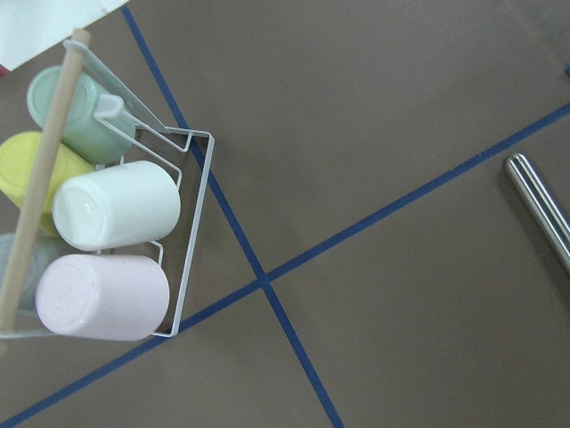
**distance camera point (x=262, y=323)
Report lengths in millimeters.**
438 mm.

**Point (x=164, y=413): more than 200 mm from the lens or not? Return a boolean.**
True

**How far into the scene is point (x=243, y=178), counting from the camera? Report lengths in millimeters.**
473 mm.

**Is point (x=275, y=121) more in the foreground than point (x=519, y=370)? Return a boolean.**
False

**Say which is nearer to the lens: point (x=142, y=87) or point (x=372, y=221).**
Point (x=372, y=221).

